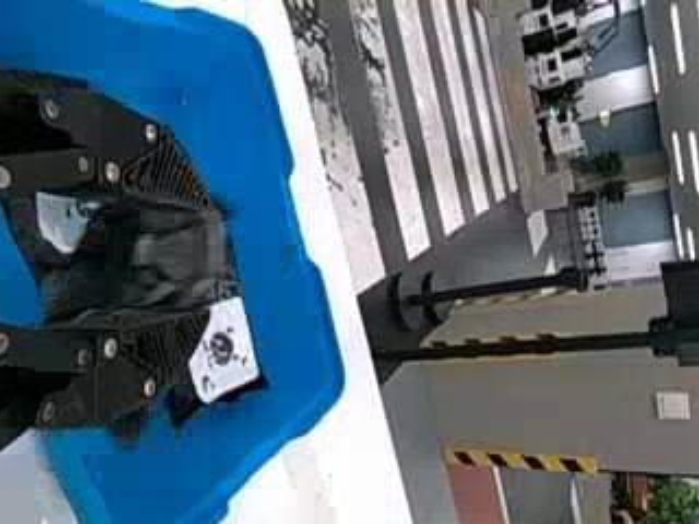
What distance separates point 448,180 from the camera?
364.4cm

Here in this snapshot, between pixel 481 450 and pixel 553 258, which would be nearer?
pixel 481 450

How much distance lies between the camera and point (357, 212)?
2.271 metres

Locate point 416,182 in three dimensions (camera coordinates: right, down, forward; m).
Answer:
(0.426, -0.509, 3.010)

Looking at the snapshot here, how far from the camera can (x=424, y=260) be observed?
9.672 feet

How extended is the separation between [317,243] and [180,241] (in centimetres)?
26.3

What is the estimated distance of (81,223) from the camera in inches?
10.69

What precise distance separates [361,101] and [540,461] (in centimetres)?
211.0

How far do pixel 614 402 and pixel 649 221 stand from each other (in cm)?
1066.8

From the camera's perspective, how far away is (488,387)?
97.72 inches

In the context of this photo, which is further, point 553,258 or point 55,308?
point 553,258

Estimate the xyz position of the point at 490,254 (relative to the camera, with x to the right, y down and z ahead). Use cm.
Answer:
(132.2, -7.2, 440.6)

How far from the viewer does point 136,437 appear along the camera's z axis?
322 mm

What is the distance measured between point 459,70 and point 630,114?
9168 mm

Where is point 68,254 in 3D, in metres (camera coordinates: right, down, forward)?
(-0.156, -0.004, 0.265)

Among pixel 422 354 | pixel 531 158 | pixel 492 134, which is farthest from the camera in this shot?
pixel 531 158

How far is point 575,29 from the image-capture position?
29.250ft

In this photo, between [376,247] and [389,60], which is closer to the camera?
[376,247]

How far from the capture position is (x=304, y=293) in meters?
0.408

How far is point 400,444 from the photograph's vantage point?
2.297 metres

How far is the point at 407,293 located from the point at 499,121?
4.023m

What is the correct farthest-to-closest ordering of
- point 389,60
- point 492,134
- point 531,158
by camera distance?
point 531,158, point 492,134, point 389,60

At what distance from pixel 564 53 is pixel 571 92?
77.3cm
